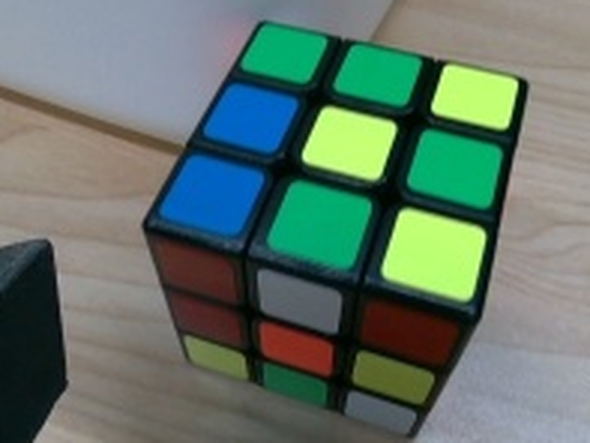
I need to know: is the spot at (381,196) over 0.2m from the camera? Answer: no
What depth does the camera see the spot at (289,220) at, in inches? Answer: 4.2in
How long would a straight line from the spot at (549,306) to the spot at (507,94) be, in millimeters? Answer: 64mm
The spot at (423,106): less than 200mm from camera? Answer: yes
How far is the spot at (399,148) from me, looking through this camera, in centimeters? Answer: 11.7cm
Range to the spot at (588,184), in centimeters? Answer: 18.6cm
